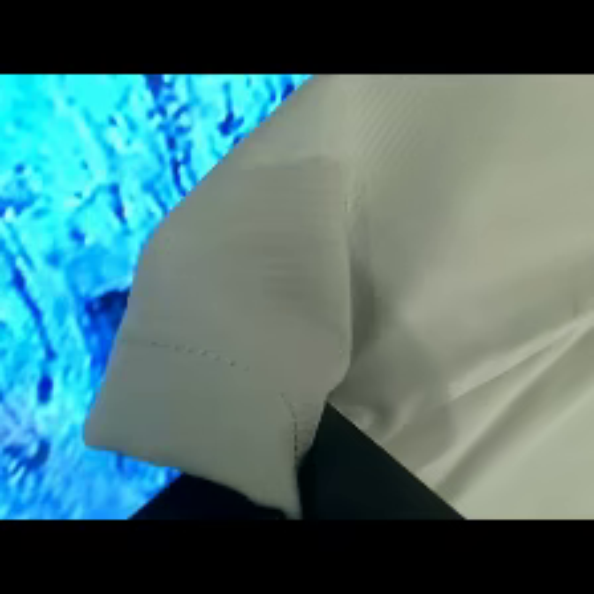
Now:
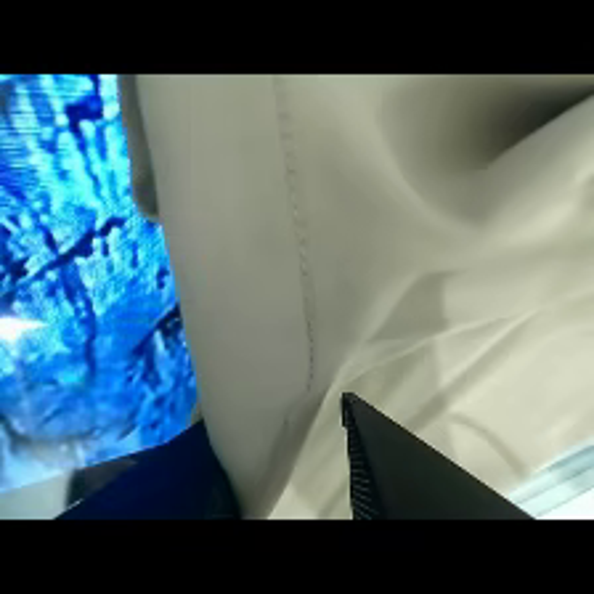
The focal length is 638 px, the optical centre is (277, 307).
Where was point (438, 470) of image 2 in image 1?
on the gripper
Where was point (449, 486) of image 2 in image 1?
on the gripper
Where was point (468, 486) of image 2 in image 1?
on the gripper
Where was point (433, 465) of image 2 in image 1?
on the gripper
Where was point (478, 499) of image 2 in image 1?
on the gripper
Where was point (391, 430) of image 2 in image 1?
on the gripper
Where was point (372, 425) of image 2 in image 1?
on the gripper
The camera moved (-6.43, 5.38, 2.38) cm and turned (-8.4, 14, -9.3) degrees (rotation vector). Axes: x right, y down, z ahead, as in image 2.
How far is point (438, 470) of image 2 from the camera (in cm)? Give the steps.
Same point in image 1: it moves with the camera, so can't triangulate
Estimated depth ≈ 11.7 cm
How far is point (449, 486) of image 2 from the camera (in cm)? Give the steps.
Same point in image 1: it moves with the camera, so can't triangulate
Estimated depth ≈ 11.1 cm
